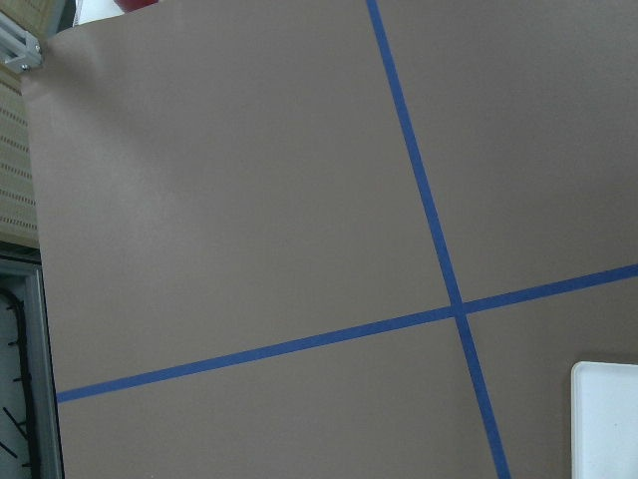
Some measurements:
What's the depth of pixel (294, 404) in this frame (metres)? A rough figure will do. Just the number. 0.42
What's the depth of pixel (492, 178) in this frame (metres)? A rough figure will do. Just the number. 0.42
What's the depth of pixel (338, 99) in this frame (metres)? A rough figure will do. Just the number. 0.46
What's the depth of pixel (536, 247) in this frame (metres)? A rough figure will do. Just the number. 0.40
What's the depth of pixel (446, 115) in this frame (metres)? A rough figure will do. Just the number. 0.44
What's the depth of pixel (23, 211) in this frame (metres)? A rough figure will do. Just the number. 1.19
